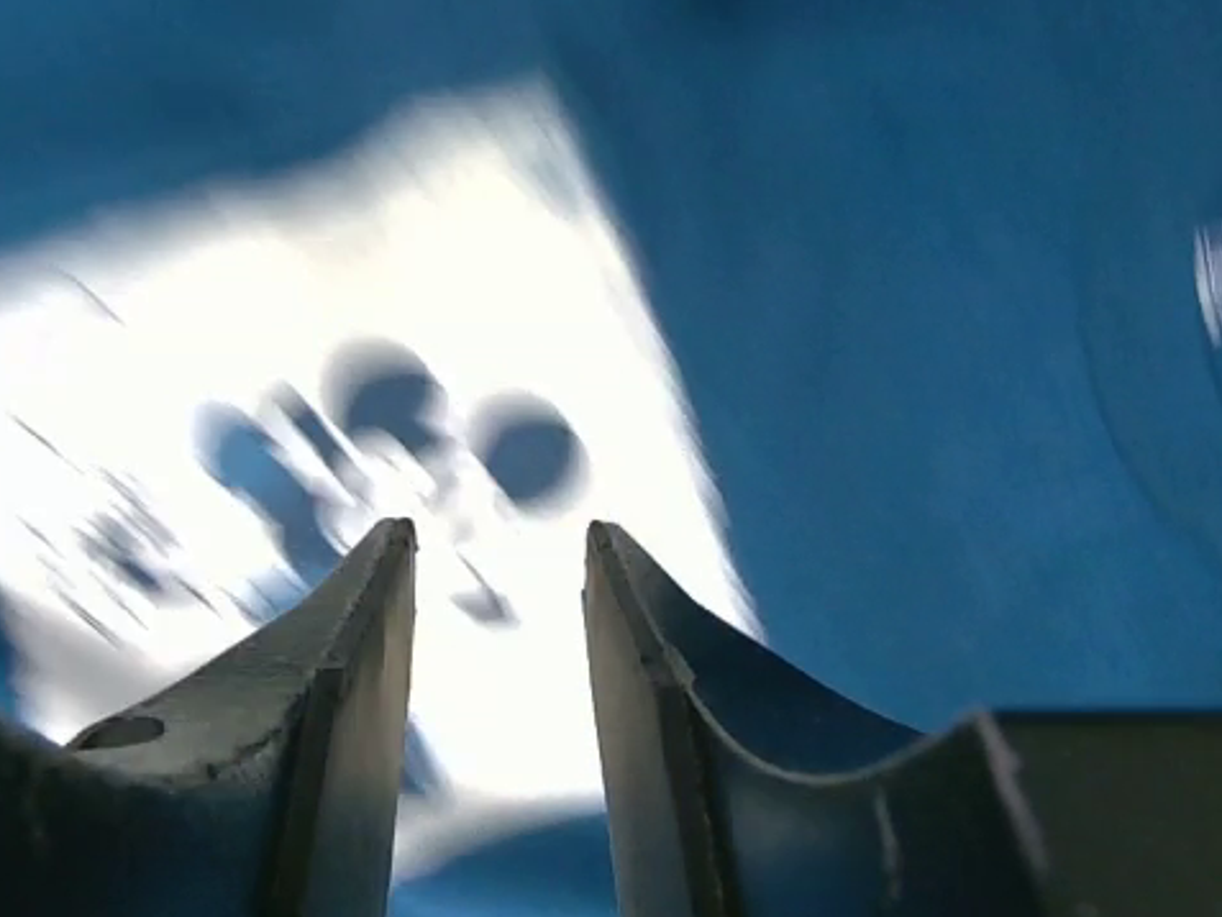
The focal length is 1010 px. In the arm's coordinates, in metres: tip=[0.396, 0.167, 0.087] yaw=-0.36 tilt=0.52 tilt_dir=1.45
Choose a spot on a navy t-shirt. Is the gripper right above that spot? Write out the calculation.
Navy t-shirt: at (926, 83)
Spot straight below the gripper: (545, 379)
Offset right in the picture ≈ 0.071 m
Offset up in the picture ≈ 0.062 m
Picture right, in the arm's axes = (cos(yaw), sin(yaw)) = (cos(-0.36), sin(-0.36)) = (0.936, -0.352)
Picture up, in the arm's axes = (-sin(yaw), cos(yaw)) = (0.352, 0.936)
Move = offset right × picture right + offset up × picture up = 0.071 × (0.936, -0.352) + 0.062 × (0.352, 0.936) = (0.088, 0.033) m
Goal = tip + move = (0.396, 0.167) + (0.088, 0.033) = (0.484, 0.200) m
Distance to move = √(0.088² + 0.033²) = 0.094 m
Lined up (within 0.02 m)? 0.094 ≥ 0.02, so no
